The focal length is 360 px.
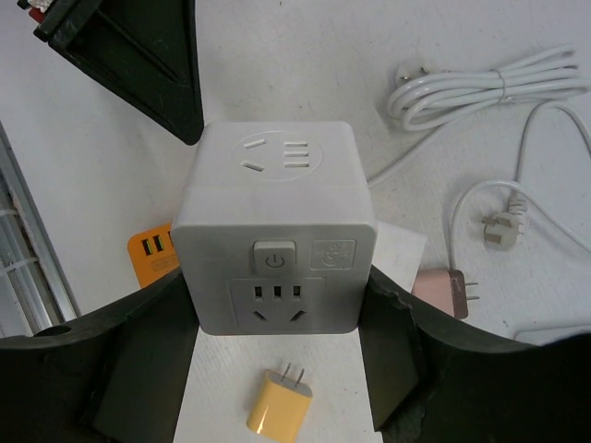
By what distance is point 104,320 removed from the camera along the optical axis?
83mm

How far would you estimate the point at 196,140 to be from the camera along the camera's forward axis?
0.208 m

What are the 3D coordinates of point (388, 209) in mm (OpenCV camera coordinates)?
(82, -16, 322)

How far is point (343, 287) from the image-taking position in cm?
11.6

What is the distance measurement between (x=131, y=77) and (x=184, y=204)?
106 mm

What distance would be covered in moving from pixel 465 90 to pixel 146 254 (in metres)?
0.289

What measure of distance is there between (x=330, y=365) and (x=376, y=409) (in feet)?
0.714

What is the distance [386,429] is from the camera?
0.323 ft

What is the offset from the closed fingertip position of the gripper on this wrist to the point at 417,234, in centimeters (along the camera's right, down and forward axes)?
(10.5, -1.0, 14.3)

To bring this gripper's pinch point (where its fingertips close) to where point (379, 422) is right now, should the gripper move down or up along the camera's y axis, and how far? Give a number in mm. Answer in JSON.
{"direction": "down", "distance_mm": 41}

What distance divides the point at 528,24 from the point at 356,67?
166mm

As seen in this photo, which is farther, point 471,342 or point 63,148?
point 63,148

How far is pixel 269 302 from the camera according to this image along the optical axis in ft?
0.397

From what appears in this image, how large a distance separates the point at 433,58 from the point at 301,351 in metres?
0.289

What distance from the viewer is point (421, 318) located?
0.281 feet

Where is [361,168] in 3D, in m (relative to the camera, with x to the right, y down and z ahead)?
(0.021, -0.019, 0.118)

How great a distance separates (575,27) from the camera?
1.087ft

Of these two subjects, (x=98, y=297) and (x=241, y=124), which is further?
(x=98, y=297)

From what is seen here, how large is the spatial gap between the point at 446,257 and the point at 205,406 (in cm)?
25.0

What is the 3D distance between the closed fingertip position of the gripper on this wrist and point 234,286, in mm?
37

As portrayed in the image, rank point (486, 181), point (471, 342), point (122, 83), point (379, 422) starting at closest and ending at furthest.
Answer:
1. point (471, 342)
2. point (379, 422)
3. point (122, 83)
4. point (486, 181)

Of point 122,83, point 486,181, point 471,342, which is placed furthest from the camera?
point 486,181

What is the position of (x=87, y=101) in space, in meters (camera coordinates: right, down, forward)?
(-0.182, -0.109, 0.313)

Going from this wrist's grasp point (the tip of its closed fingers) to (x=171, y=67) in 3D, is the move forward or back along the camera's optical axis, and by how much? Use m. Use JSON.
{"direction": "forward", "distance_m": 0.030}

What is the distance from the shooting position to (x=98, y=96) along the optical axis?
31.3 cm

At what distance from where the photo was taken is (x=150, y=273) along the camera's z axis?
0.282 metres

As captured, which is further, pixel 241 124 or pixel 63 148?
pixel 63 148
